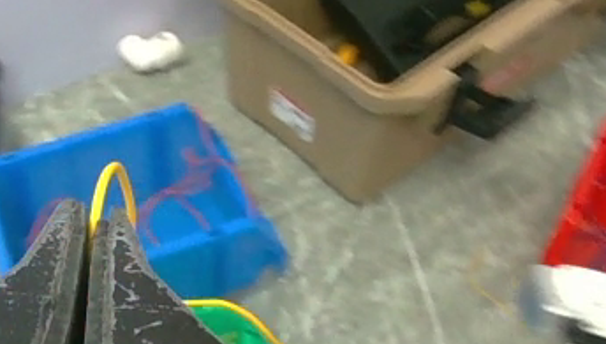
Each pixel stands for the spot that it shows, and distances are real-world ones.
distance from pixel (x=273, y=270) to pixel (x=39, y=29)? Round it.
Approx. 0.36 meters.
In terms of distance to the camera, which is greater: pixel (x=127, y=150) or pixel (x=46, y=94)?
Pixel (x=46, y=94).
What's the distance to pixel (x=393, y=101) from the camera position? Round it.
Approx. 0.64 meters.
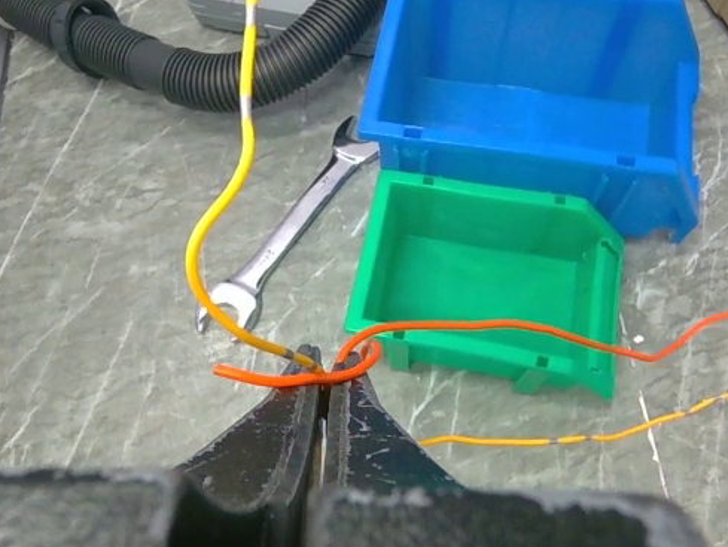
distance from pixel (x=225, y=24) to the green bin at (x=492, y=276)? Round it.
Approx. 0.34 meters.
What's the distance to the green bin at (x=492, y=276) from the camera position? Round it.
Approx. 0.49 meters.
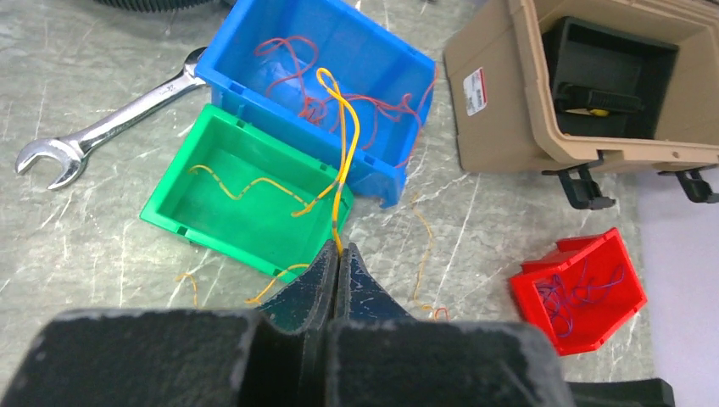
distance from the green bin at (x=232, y=213) to the blue bin at (x=255, y=105)? Round it.
Approx. 0.13 meters.
What's the distance to the green bin at (x=232, y=213) from the camera position? Round it.
Approx. 0.40 meters.
